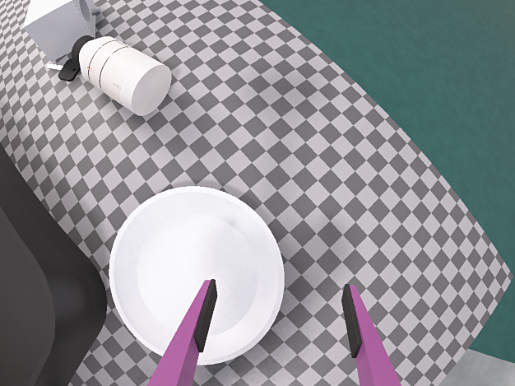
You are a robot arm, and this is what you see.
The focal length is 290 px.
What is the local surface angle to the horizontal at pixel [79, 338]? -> 90 deg
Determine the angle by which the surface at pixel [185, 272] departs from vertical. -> 90 deg
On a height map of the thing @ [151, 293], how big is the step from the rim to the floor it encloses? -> 0.014 m
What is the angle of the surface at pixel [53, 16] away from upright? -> 1 deg
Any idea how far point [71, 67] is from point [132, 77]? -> 0.128 m
